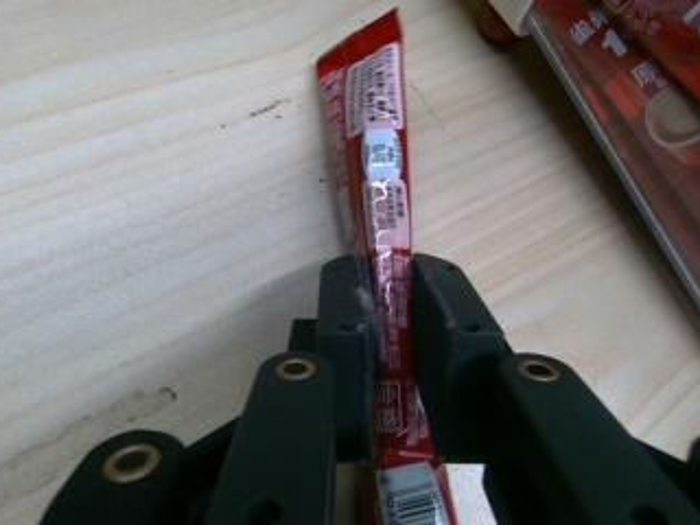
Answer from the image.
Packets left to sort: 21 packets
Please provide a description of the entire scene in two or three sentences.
A black two-fingered gripper holds a slender red packet with printed text and a barcode above a pale wood-grain surface. In the upper right corner, part of a clear-sided container with red printed packaging is visible. A few small dark marks appear on the surface to the left.

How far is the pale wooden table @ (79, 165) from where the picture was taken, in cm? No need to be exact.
Roughly 12 centimetres.

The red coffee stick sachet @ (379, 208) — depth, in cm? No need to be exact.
Roughly 10 centimetres.

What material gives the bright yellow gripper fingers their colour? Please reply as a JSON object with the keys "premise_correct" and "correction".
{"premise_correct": false, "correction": "The gripper fingers are black, not bright yellow, and the material that colours them cannot be determined from the picture."}

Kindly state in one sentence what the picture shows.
The picture shows a black robotic gripper grasping a narrow red packet over a light wood-grain surface.

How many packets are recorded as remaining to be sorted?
There are 21 packets left to sort.

